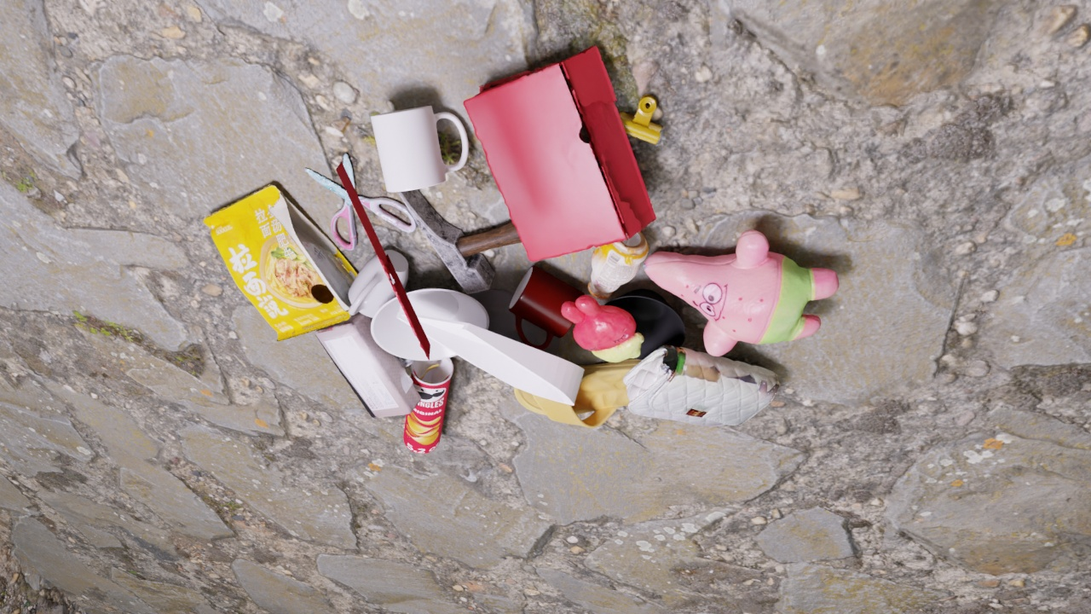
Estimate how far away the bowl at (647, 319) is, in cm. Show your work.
Edges: (632, 290), (664, 345)
Real size across the view ≈ 8.9 cm
Apparent size = √((664 - 632)² + (345 - 290)²) = 64 px
Focal length ≈ 780 px
Distance from the camera = focal length × real size / apparent size = 780 × 8.9 / 64 = 108.5 cm
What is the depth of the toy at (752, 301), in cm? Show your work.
Edges: (644, 265), (837, 287)
Real size across the view ≈ 24.6 cm
Apparent size = √((837 - 644)² + (287 - 265)²) = 194 px
Distance from the camera = focal length × real size / apparent size = 780 × 24.6 / 194 = 98.9 cm
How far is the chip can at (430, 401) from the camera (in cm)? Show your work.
Edges: (432, 361), (423, 454)
Real size across the view ≈ 16.1 cm
Apparent size = √((432 - 423)² + (454 - 361)²) = 93 px
Distance from the camera = focal length × real size / apparent size = 780 × 16.1 / 93 = 135.0 cm
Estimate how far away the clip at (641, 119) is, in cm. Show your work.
Edges: (648, 94), (648, 143)
Real size across the view ≈ 5.5 cm
Apparent size = 143 - 94 = 49 px
Distance from the camera = focal length × real size / apparent size = 780 × 5.5 / 49 = 87.6 cm
